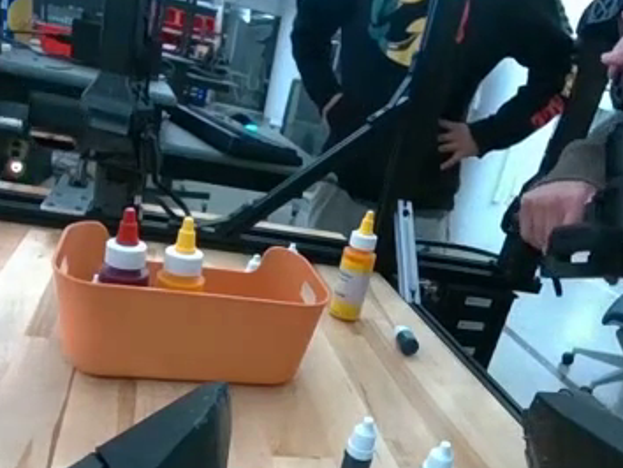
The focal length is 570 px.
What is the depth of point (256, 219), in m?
0.772
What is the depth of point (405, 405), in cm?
49.9
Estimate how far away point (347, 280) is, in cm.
64.2
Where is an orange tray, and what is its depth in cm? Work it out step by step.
Position in the image: (227, 333)
Opposite edges: (57, 293), (313, 329)
Span in the image = sqrt((313 - 57)^2 + (329 - 293)^2) = 259 px
Physical span: about 18.7 cm
Distance = focal length * physical span / span in the image = 570 * 18.7 / 259 = 41.2 cm
